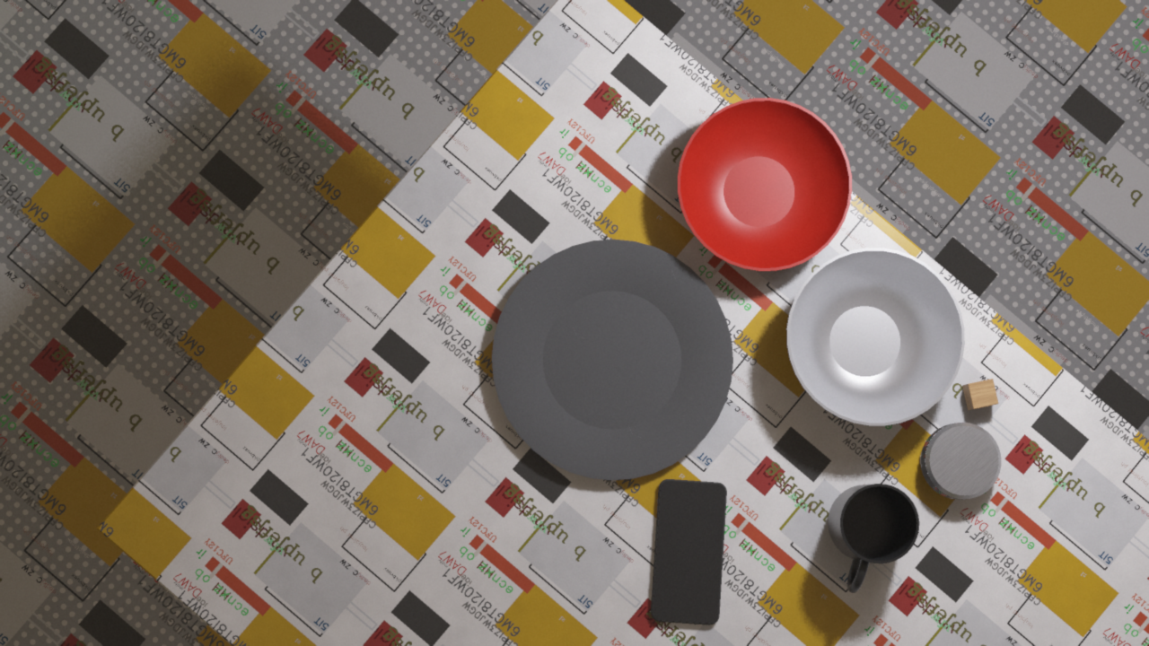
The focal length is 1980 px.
The bowl located at (875, 336) and the mug located at (872, 527): distance?
Options: 0.13 m | 0.21 m
0.21 m
Distance, the block located at (980, 394) to the phone located at (688, 552)?
Options: 0.37 m | 0.81 m | 0.17 m
0.37 m
camera to the phone located at (688, 552) distance pls
Options: 3.74 m | 2.20 m
2.20 m
Depth to the mug located at (872, 527), please.
Options: 2.21 m | 3.20 m
2.21 m
For this image, determine the depth of the bowl located at (875, 336).
Options: 3.47 m | 2.23 m | 8.35 m | 5.38 m
2.23 m
